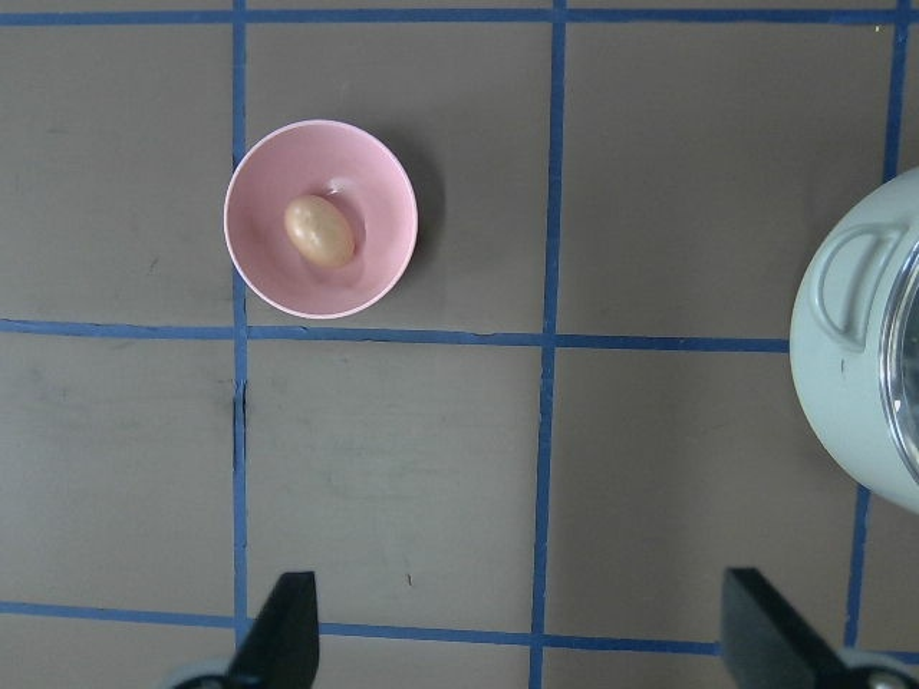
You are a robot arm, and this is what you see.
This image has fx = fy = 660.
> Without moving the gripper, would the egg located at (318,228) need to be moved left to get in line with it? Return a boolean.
false
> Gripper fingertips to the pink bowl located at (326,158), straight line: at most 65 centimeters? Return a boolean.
true
